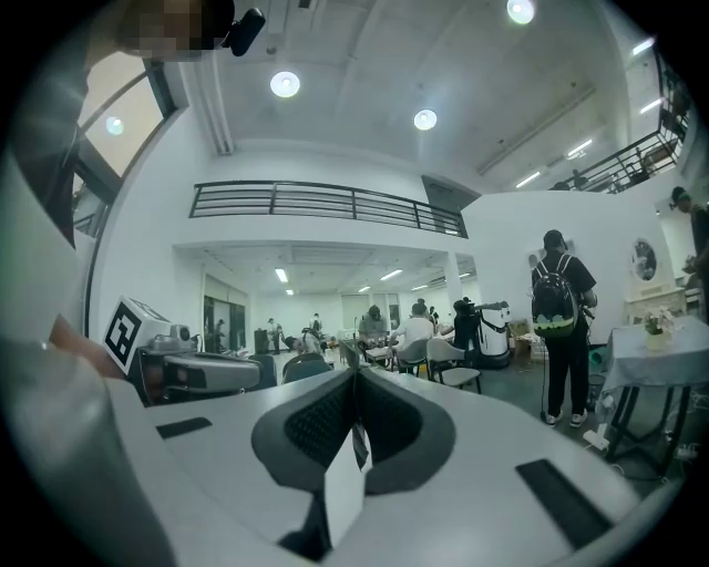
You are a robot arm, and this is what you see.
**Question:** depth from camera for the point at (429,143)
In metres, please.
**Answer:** 4.181 metres.

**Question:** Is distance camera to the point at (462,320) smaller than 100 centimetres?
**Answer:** No.

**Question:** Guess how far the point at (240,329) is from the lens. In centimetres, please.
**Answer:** 540.8 centimetres.

